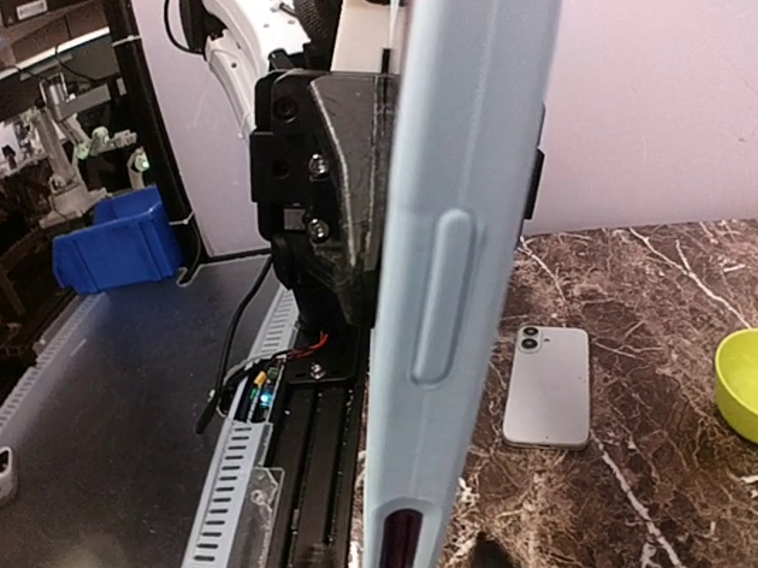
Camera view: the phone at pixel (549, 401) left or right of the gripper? right
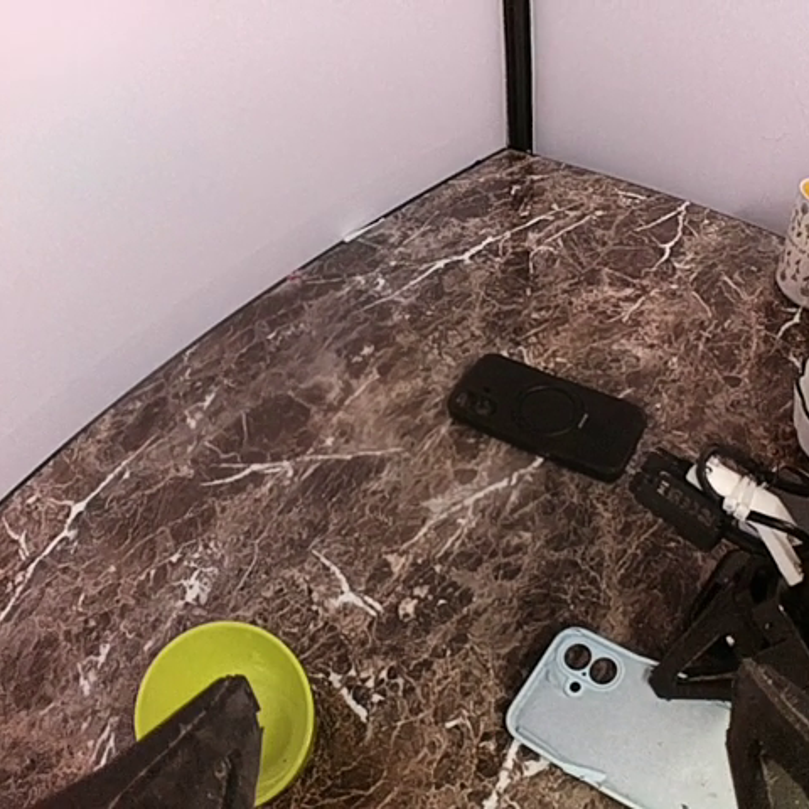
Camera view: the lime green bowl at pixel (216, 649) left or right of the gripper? left
